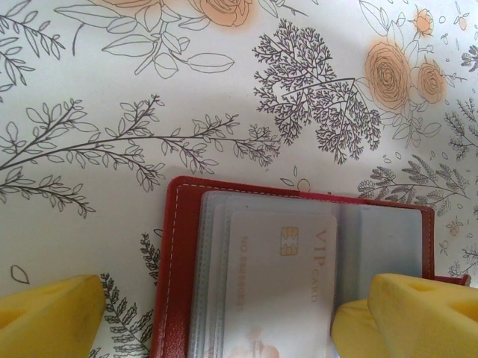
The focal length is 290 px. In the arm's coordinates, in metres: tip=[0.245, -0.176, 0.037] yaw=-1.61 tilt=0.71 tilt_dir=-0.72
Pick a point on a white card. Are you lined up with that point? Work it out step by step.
White card: pixel (281, 264)
Going straight down, the gripper lands at: (228, 276)
Gap right in the image ≈ 0.023 m
Gap up in the image ≈ 0.002 m
Image right, in the arm's axes = (cos(yaw), sin(yaw)) = (cos(-1.61), sin(-1.61)) = (-0.039, -0.999)
Image up, in the arm's axes = (-sin(yaw), cos(yaw)) = (0.999, -0.039)
Move = gap right · image right + gap up · image up = 0.023 · (-0.039, -0.999) + 0.002 · (0.999, -0.039) = (0.001, -0.023) m
Goal = tip + move = (0.245, -0.176) + (0.001, -0.023) = (0.246, -0.199) m
Distance to move = √(0.001² + (-0.023)²) = 0.023 m
Lined up (within 0.02 m)? 0.023 ≥ 0.02, so no
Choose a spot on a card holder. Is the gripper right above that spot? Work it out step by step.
Card holder: pixel (178, 286)
Going straight down, the gripper lands at: (228, 276)
Gap right in the image ≈ -0.018 m
Gap up in the image ≈ -0.003 m
Image right, in the arm's axes = (cos(yaw), sin(yaw)) = (cos(-1.61), sin(-1.61)) = (-0.039, -0.999)
Image up, in the arm's axes = (-sin(yaw), cos(yaw)) = (0.999, -0.039)
Move = gap right · image right + gap up · image up = -0.018 · (-0.039, -0.999) + (-0.003) · (0.999, -0.039) = (-0.002, 0.018) m
Goal = tip + move = (0.245, -0.176) + (-0.002, 0.018) = (0.243, -0.158) m
Distance to move = √((-0.002)² + 0.018²) = 0.018 m
Lined up (within 0.02 m)? 0.018 < 0.02, so yes
